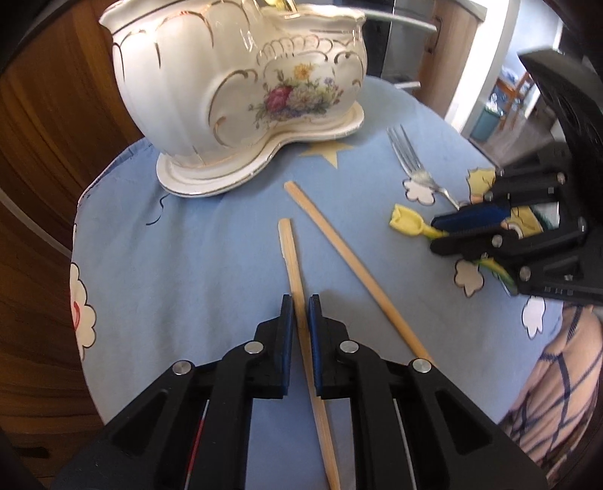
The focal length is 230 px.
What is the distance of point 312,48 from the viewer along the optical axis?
99 mm

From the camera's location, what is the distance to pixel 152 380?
101 mm

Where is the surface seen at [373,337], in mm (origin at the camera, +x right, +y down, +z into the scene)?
(42, 51, 120)

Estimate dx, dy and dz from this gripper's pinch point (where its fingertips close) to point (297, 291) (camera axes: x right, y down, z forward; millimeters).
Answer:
(0, -10, -1)

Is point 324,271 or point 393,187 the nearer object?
point 324,271

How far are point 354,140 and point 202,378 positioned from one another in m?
0.209

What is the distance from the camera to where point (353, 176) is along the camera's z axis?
0.172 metres

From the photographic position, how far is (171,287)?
0.128 metres

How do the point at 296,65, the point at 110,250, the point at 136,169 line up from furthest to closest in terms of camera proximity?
the point at 136,169 > the point at 110,250 > the point at 296,65

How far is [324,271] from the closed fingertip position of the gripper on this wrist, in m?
0.027

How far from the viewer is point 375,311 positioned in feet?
0.415

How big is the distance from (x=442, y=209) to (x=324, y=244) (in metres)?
0.105

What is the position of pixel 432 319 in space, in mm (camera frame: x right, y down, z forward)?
(84, 45, 122)

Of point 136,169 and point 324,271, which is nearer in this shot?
point 324,271

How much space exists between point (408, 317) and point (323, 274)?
5.9cm

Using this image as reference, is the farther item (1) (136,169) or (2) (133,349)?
(1) (136,169)

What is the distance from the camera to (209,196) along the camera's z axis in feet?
0.517

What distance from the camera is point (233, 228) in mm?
148

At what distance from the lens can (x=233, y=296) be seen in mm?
128

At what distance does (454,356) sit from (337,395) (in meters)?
0.098

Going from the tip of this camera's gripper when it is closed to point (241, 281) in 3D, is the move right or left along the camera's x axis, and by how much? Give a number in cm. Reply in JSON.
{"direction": "left", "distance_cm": 3.3}

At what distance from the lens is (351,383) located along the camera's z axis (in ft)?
0.216

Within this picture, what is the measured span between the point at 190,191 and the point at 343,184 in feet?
0.363

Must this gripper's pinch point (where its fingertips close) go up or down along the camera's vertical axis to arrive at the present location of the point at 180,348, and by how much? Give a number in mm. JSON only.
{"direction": "down", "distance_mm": 23}

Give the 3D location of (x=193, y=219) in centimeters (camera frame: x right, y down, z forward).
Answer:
(-7.3, -1.9, 15.0)

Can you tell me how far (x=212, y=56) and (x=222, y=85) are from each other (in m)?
0.017

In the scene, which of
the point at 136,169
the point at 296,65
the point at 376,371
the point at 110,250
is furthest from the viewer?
the point at 136,169
